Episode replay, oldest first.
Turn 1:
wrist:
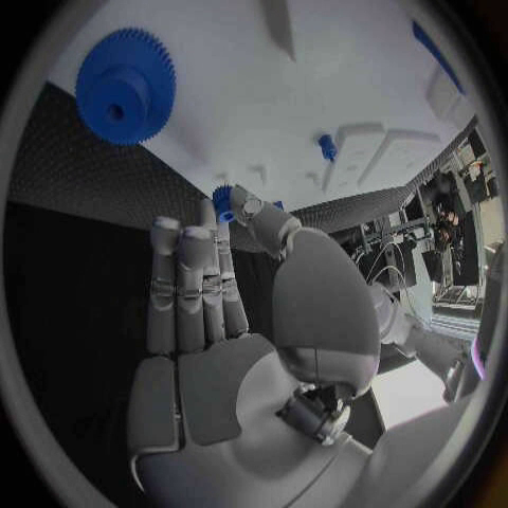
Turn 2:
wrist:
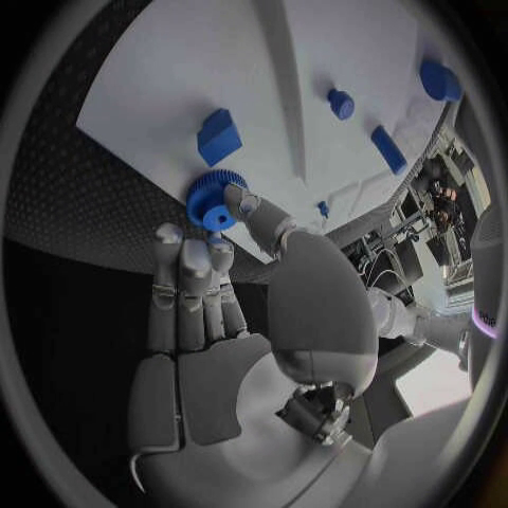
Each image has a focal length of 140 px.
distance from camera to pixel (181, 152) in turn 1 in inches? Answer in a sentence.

It's 4.0 inches away.

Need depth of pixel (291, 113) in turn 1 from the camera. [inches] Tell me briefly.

About 3.4 inches from the camera.

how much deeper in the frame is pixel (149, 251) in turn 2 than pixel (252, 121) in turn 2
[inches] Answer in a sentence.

Pixel (149, 251) in turn 2 sits 3.5 inches further back.

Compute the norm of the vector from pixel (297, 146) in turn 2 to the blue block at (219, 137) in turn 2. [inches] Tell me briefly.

Approximately 2.9 inches.

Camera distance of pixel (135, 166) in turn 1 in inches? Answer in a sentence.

Its depth is about 3.9 inches.

